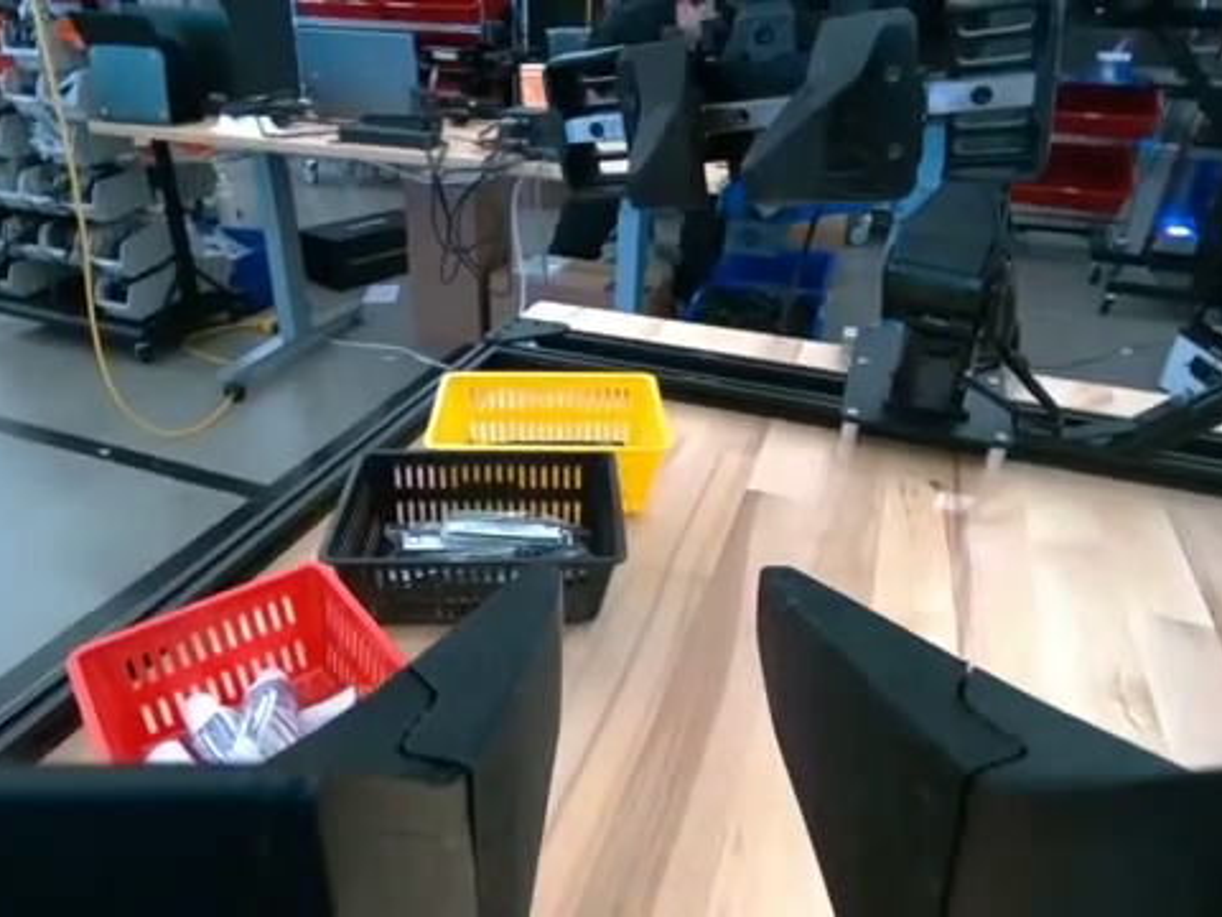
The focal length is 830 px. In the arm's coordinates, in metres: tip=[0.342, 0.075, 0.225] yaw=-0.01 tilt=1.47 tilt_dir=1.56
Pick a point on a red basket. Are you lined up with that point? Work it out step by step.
Red basket: pixel (187, 668)
Going straight down, the gripper lands: below the image
Gap right in the image ≈ -0.186 m
Gap up in the image ≈ 0.205 m
Image right, in the arm's axes = (cos(yaw), sin(yaw)) = (cos(-0.01), sin(-0.01)) = (1.000, -0.010)
Image up, in the arm's axes = (-sin(yaw), cos(yaw)) = (0.010, 1.000)
Move = gap right × image right + gap up × image up = -0.186 × (1.000, -0.010) + 0.205 × (0.010, 1.000) = (-0.184, 0.207) m
Goal = tip + move = (0.342, 0.075) + (-0.184, 0.207) = (0.158, 0.282) m
Distance to move = √((-0.184)² + 0.207²) = 0.277 m
Lined up (within 0.02 m)? 0.277 ≥ 0.02, so no
